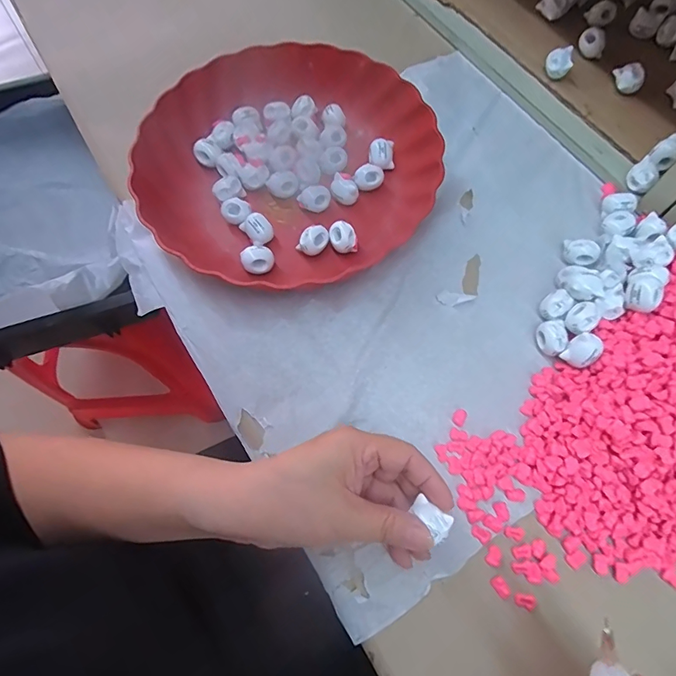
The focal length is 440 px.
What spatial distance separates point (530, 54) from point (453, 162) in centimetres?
15.1

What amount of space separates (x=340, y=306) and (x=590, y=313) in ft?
0.60

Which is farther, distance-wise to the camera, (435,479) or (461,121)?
(461,121)

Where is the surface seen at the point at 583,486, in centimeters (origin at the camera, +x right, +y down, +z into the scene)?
(16.1, 9.7, 28.7)

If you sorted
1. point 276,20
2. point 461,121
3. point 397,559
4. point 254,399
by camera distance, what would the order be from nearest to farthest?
point 397,559
point 254,399
point 461,121
point 276,20

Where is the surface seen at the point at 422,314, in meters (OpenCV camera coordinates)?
(0.066, -0.018, 0.343)

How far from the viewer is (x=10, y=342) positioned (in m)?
0.56

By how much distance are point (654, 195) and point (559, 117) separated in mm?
116

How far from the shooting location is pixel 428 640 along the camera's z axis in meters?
0.29

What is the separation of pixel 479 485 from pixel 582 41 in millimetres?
426

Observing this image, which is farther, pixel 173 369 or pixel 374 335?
pixel 173 369

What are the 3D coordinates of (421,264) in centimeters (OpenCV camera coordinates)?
(6.7, -5.9, 35.1)

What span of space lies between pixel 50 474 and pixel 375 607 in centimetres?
21.1

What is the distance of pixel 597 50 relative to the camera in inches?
16.57

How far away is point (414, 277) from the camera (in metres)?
0.35

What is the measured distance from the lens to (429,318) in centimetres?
34.3

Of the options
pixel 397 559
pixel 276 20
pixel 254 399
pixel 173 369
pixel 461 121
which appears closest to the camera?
pixel 397 559

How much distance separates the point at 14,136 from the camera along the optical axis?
766 millimetres

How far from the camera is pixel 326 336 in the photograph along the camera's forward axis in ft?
1.08

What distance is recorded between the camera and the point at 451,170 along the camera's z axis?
38.6cm

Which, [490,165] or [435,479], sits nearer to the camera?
[435,479]

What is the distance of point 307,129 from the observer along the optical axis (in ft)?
1.29

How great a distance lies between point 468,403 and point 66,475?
26.4 cm
